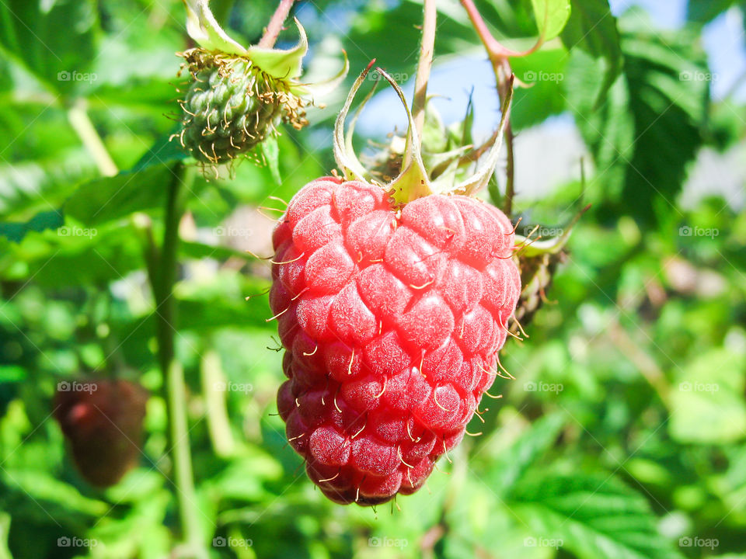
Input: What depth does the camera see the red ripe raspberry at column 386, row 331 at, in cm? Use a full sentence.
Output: The distance from the camera to the red ripe raspberry at column 386, row 331 is 7.9 cm.
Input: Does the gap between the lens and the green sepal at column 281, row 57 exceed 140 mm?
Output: No
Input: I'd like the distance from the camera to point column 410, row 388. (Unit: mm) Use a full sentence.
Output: The estimated depth of point column 410, row 388 from the camera is 79 mm.
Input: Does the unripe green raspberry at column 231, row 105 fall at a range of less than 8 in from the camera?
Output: Yes
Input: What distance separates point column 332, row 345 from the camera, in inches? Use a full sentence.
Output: Relative to the camera, point column 332, row 345 sits at a depth of 3.1 in.
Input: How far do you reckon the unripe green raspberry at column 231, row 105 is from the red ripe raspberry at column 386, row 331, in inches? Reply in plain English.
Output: Straight-line distance, the unripe green raspberry at column 231, row 105 to the red ripe raspberry at column 386, row 331: 1.1 in.
